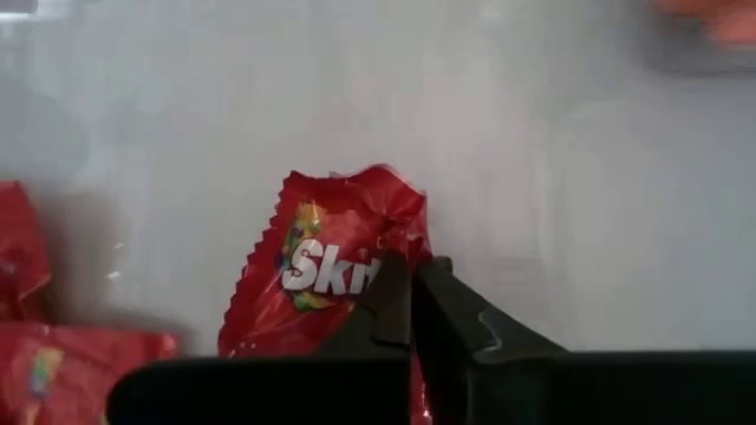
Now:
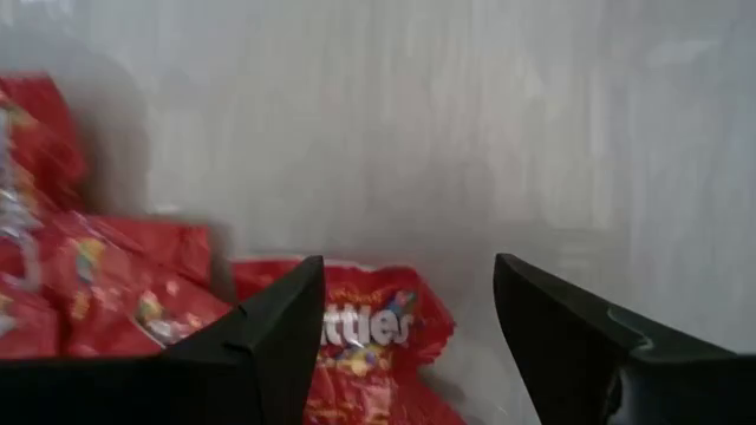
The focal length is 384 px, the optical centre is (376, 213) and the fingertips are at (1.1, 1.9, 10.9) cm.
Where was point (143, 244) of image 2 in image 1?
[107, 355]
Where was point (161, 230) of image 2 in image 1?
[126, 339]
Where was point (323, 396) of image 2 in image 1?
out of view
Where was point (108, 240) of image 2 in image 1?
[67, 351]
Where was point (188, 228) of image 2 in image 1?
[156, 337]
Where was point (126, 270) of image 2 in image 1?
[86, 384]
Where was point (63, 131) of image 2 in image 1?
[29, 239]
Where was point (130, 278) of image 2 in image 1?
[89, 391]
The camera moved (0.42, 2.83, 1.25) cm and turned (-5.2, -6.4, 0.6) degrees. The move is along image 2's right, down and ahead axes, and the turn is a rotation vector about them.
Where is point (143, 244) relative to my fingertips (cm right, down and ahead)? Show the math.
In image 1: (107, 355)
Lens distortion: small
Without the rotation = (107, 355) rotated by (5.2, 6.4, -0.6) degrees = (174, 311)
Parallax in y = 311 - 244 = 67 px
Pixels from centre = 311 - 213 = 98 px
Depth = (focal length * move down - pixels from centre * move ahead) / parallax = (384 * 2.83 - 98 * 1.25) / 67 = (1086.72 - 122.5) / 67 = 964.22 / 67 = 14.4 cm
Right of the camera = (x - centre x) * depth / focal length = (143 - 376) * 14.4 / 384 = -8.7 cm
Down from the camera = (y - centre y) * depth / focal length = (244 - 213) * 14.4 / 384 = 1.2 cm
From the fingertips = (right, down, depth) - fingertips = (-8.7, 1.2, 14.4) - (1.1, 1.9, 10.9) = (-9.8, -0.7, 3.5) cm
Between the fingers? no
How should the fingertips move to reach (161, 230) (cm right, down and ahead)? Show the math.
In image 1: (126, 339)
Lens distortion: small
Without the rotation = (126, 339) rotated by (5.2, 6.4, -0.6) degrees = (189, 297)
Parallax in y = 297 - 230 = 67 px
Pixels from centre = 297 - 213 = 84 px
Depth = (focal length * move down - pixels from centre * move ahead) / parallax = (384 * 2.83 - 84 * 1.25) / 67 = (1086.72 - 105) / 67 = 981.72 / 67 = 14.7 cm
Right of the camera = (x - centre x) * depth / focal length = (161 - 376) * 14.7 / 384 = -8.2 cm
Down from the camera = (y - centre y) * depth / focal length = (230 - 213) * 14.7 / 384 = 0.7 cm
From the fingertips = (right, down, depth) - fingertips = (-8.2, 0.7, 14.7) - (1.1, 1.9, 10.9) = (-9.3, -1.2, 3.8) cm
Between the fingers? no
